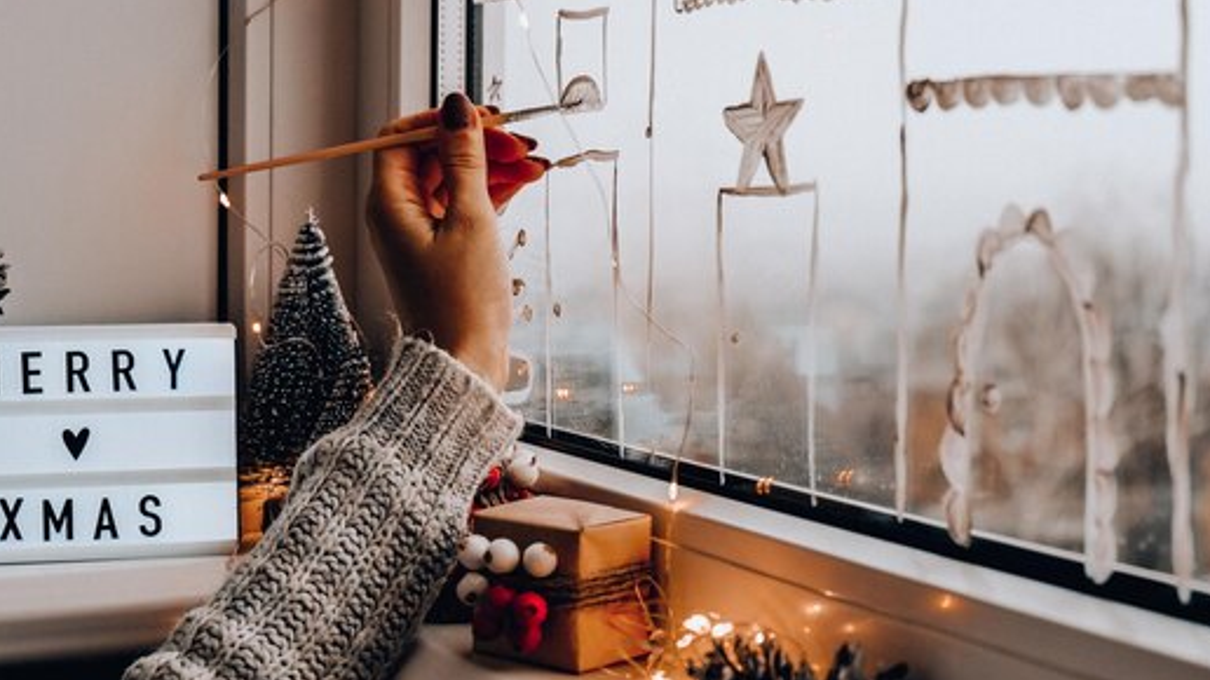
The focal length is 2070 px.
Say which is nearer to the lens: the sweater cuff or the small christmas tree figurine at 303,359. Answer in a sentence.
Of the sweater cuff and the small christmas tree figurine at 303,359, the lower depth value goes to the sweater cuff.
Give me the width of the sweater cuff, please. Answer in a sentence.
The sweater cuff measures 2.6 inches across.
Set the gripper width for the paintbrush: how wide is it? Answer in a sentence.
The true width of the paintbrush is 0.2 inches.
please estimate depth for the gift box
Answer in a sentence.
Along the camera's viewing axis, the gift box is 38.9 inches out.
